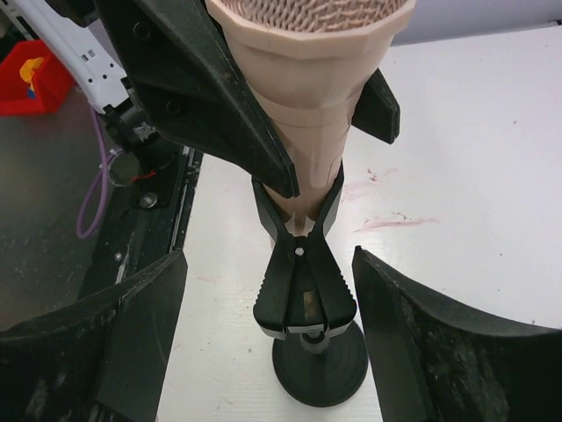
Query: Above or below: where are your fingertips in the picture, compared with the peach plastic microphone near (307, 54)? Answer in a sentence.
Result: In the picture, the fingertips are below the peach plastic microphone near (307, 54).
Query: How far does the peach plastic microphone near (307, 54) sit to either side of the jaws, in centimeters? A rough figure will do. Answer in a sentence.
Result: Relative to the jaws, the side-to-side position of the peach plastic microphone near (307, 54) is 1 cm to the right.
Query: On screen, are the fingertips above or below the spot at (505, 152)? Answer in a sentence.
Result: The fingertips appear below the spot at (505, 152) in the 2D image.
